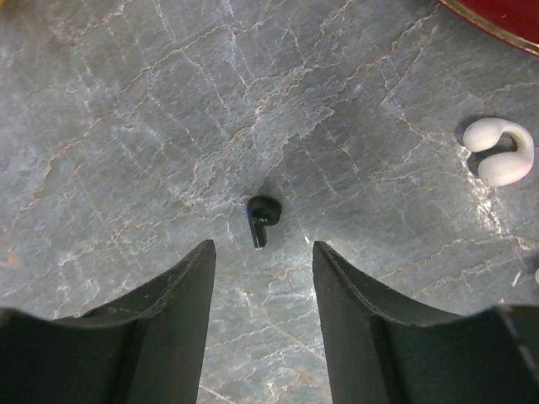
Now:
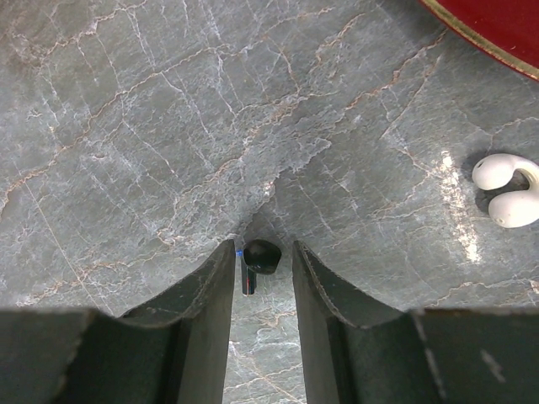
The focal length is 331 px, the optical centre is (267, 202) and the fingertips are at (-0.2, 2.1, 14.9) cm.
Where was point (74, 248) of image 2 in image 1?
[108, 210]
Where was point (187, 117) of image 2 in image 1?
[205, 89]
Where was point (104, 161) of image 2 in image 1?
[132, 131]
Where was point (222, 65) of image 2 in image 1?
[236, 40]
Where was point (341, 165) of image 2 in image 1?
[343, 131]
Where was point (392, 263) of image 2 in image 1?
[390, 221]
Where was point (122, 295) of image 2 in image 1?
[150, 251]
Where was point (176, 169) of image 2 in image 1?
[195, 137]
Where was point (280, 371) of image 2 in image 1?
[288, 320]
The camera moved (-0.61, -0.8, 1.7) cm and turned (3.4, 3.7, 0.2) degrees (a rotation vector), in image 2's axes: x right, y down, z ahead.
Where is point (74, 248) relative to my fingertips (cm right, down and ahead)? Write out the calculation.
In image 1: (108, 210)
Lens distortion: small
With the camera's turn undone = (108, 210) rotated by (-3.4, -3.7, -0.2) degrees = (80, 231)
Parallax in y = 231 - 248 = -17 px
Pixels from centre = 231 - 202 = 29 px
Depth = (focal length × move down - pixels from centre × move ahead) / parallax = (331 × (-0.8) - 29 × 1.7) / (-17) = (-264.8 - 49.3) / (-17) = -314.1 / (-17) = 18.5 cm
Right of the camera ≈ -11.0 cm
Down from the camera ≈ 2.6 cm
Offset = (right, down, depth) - fingertips = (-11.0, 2.6, 18.5) - (-0.2, 2.1, 14.9) = (-10.8, 0.5, 3.6) cm
Between the fingers? no
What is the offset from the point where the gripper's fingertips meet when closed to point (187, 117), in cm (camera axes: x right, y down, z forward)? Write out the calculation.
In image 1: (205, 89)
Lens distortion: small
With the camera's turn undone = (205, 89) rotated by (-3.4, -3.7, -0.2) degrees = (184, 109)
Parallax in y = 109 - 117 = -8 px, too small to triangulate
Depth by eye ≈ 14.9 cm
Right of the camera = (x - centre x) × depth / focal length = (187 - 267) × 14.9 / 331 = -3.6 cm
Down from the camera = (y - centre y) × depth / focal length = (117 - 202) × 14.9 / 331 = -3.8 cm
Offset = (right, down, depth) - fingertips = (-3.6, -3.8, 14.9) - (-0.2, 2.1, 14.9) = (-3.4, -5.9, 0.0) cm
Between the fingers? no
